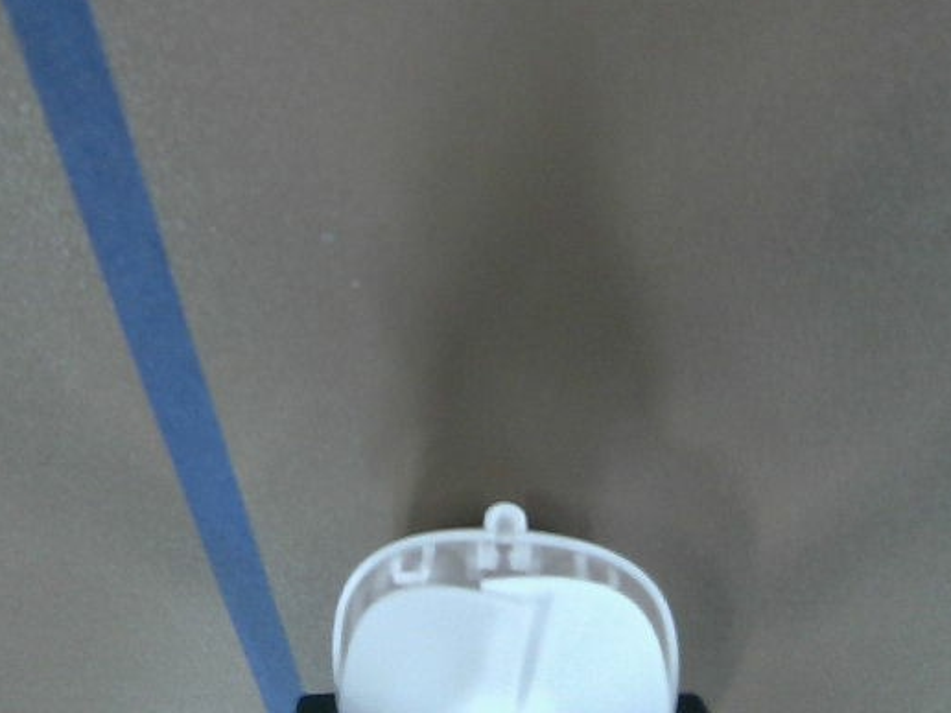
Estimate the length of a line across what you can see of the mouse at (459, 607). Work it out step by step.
Physical size ≈ 5.8 cm
Endpoints: (336, 607), (668, 607)
Size in pixels = 668 - 336 = 332 px
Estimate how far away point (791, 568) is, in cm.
15.9
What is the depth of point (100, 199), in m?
0.12
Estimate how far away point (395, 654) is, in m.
0.13
